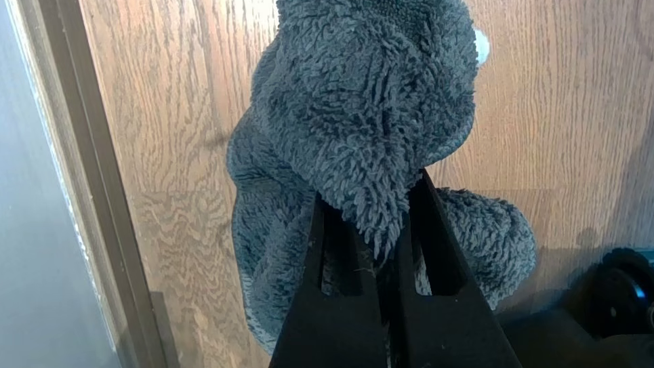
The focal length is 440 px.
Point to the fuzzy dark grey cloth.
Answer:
[366, 81]

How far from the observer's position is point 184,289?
2.011 feet

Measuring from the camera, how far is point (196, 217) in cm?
56.0

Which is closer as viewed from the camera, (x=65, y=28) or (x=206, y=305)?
(x=65, y=28)

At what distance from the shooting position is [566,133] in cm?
49.1

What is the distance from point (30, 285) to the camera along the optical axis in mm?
426

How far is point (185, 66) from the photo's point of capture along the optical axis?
0.476 metres

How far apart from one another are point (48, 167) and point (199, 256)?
8.38 inches

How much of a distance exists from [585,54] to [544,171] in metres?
0.134

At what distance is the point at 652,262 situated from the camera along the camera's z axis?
46.1 cm

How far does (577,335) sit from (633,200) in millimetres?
190

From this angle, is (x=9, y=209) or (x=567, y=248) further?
(x=567, y=248)

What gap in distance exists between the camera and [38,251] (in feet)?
1.422

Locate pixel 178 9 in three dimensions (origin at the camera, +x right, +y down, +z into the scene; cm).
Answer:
(-14.9, -17.6, 45.0)

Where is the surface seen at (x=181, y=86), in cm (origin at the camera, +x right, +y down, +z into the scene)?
(-15.8, -10.6, 48.5)

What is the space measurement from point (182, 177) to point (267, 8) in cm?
22.1

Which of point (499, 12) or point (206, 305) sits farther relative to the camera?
point (206, 305)

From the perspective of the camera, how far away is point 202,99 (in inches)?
19.34
